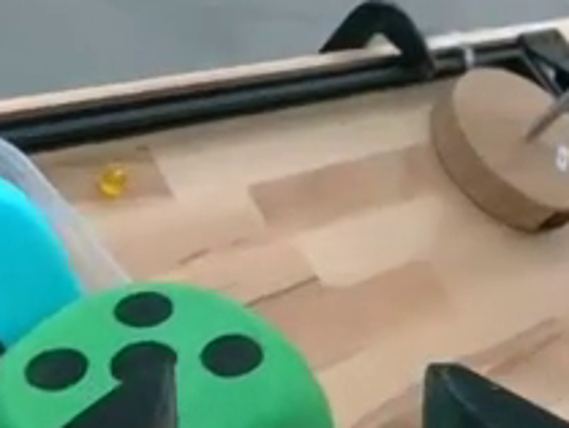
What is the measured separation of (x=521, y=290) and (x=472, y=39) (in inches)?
9.66

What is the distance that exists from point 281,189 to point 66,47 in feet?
4.289

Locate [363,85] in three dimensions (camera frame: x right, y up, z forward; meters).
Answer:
(0.060, 0.099, 0.695)

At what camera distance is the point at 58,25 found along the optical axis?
181.6cm

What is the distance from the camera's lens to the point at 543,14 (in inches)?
110.72

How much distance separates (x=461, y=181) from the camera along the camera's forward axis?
0.689 metres

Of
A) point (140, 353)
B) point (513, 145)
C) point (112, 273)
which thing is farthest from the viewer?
point (513, 145)

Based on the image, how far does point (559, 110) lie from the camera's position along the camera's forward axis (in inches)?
27.21

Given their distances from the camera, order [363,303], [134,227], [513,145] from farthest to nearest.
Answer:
[513,145]
[363,303]
[134,227]

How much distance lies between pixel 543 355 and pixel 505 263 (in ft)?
0.247

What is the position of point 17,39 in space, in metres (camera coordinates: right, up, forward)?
(-0.535, 0.348, 1.740)

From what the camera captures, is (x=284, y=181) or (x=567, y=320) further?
(x=567, y=320)

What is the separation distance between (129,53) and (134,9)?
0.150 meters

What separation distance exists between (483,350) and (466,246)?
0.085 metres

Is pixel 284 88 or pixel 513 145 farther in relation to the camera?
pixel 513 145

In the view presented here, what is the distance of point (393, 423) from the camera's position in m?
0.534

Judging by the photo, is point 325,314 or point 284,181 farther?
point 284,181

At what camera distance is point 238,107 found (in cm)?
61.5

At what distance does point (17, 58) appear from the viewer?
1.709m

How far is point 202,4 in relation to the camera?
2078mm

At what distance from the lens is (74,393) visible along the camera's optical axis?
0.221 metres

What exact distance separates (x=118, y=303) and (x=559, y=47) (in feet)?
2.270

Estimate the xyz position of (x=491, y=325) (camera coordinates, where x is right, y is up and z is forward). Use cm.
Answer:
(14.3, -7.8, 62.3)
